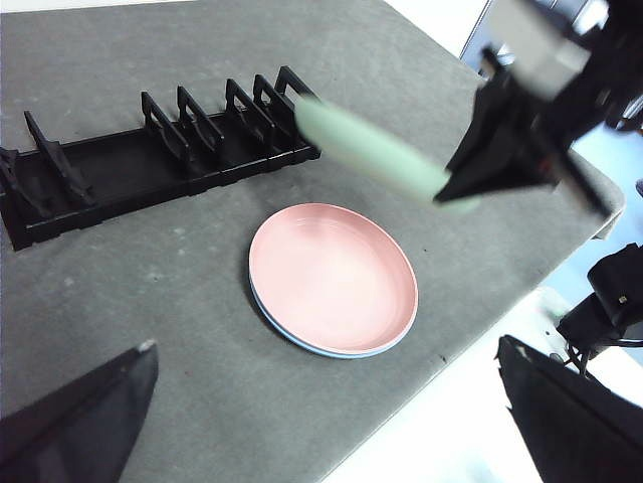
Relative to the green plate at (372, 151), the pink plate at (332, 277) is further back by 8.9 centimetres.
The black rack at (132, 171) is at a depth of 55.6 centimetres.
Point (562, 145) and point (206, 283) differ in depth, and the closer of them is point (562, 145).
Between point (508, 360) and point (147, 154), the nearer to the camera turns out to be point (508, 360).
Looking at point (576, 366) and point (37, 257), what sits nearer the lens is point (37, 257).
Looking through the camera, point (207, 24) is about 83.8 centimetres away.
